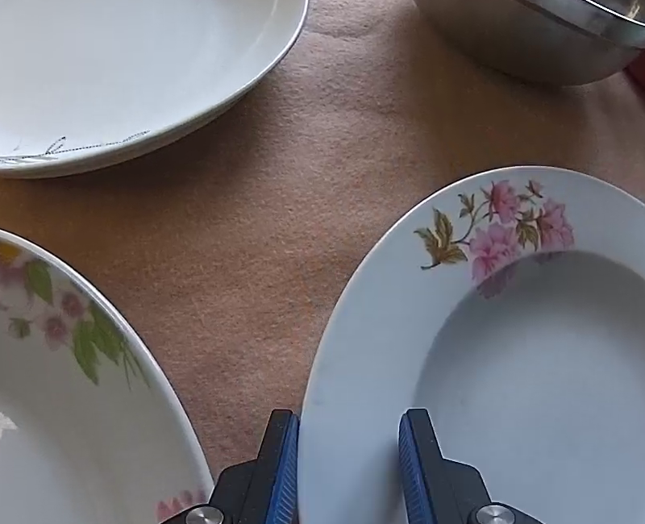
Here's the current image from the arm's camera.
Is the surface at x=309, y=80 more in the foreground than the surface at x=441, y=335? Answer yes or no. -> No.
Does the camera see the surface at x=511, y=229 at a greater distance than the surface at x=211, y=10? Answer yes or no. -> No.
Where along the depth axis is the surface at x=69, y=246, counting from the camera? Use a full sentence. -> The camera is separated from the surface at x=69, y=246 by 5.9 in.
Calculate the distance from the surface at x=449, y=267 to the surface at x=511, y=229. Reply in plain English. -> Straight-line distance, the surface at x=449, y=267 to the surface at x=511, y=229: 1.2 in.
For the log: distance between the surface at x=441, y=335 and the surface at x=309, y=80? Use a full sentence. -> The vector from the surface at x=441, y=335 to the surface at x=309, y=80 has a length of 4.7 in.
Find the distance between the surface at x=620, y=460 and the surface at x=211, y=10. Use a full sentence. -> The distance of the surface at x=620, y=460 from the surface at x=211, y=10 is about 10.1 in.
